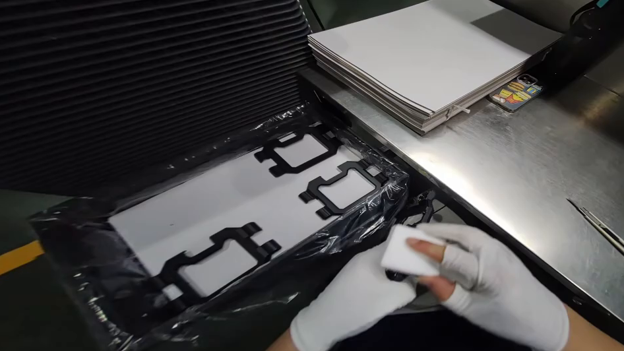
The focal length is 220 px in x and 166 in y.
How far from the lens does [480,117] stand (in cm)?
33.7

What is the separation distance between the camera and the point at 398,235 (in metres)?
0.214

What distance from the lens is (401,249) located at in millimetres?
204

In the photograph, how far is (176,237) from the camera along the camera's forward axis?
0.673 meters

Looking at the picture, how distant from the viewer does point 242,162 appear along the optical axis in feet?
2.298

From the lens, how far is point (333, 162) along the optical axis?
23.74 inches

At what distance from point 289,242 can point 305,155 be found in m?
0.269

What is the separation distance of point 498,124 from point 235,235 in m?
0.631

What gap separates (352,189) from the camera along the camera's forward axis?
55.9cm

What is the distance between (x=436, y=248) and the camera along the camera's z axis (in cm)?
18.6

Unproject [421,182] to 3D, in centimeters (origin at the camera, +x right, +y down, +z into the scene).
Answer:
(23.0, 2.7, 46.9)

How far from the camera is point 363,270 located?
24.7cm

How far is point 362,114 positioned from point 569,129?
451 mm

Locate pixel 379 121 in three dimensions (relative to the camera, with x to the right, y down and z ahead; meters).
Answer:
(0.112, -0.135, 0.407)

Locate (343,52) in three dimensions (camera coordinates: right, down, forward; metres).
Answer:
(0.044, -0.293, 0.399)

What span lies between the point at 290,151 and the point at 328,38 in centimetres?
36.0

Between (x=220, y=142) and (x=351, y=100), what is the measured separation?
1.088 ft
